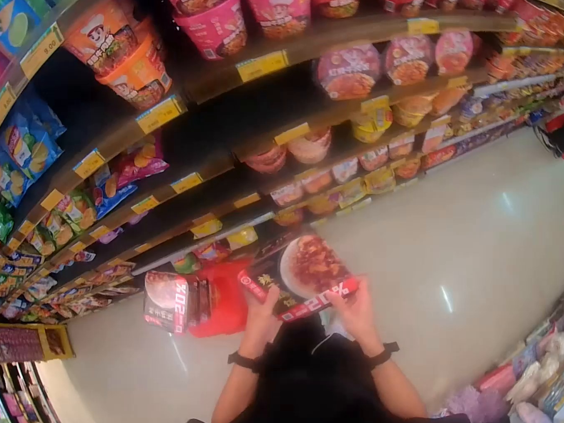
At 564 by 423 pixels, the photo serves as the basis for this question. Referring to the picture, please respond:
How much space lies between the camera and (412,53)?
49.6 cm

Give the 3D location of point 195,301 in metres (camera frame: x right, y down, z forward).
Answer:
(-0.273, 0.280, 0.729)

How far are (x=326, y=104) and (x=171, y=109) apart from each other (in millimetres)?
411

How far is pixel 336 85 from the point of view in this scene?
563 millimetres

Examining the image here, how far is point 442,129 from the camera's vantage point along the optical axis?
971 mm

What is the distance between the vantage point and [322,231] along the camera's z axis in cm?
147.9

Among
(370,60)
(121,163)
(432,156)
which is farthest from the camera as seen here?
(432,156)

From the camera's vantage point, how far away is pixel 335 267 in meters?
0.422

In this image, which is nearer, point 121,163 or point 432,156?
point 121,163

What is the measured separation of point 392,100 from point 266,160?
447 millimetres

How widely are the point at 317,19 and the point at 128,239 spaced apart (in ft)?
3.451

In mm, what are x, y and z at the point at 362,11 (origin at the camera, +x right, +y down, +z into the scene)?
(142, -379, 351)

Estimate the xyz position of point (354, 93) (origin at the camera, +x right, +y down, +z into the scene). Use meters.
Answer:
(0.182, -0.302, 0.584)

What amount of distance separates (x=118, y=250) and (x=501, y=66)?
5.764 feet

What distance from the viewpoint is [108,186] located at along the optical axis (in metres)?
0.609

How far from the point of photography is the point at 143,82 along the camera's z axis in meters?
0.333

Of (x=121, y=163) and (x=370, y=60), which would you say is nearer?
(x=370, y=60)

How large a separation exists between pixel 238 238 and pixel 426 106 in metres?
1.075

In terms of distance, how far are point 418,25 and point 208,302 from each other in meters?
0.983

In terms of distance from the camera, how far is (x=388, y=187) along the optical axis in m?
1.365

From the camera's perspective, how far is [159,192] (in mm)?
657

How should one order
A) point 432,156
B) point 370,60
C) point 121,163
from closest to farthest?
point 370,60 → point 121,163 → point 432,156

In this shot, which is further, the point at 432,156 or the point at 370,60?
the point at 432,156
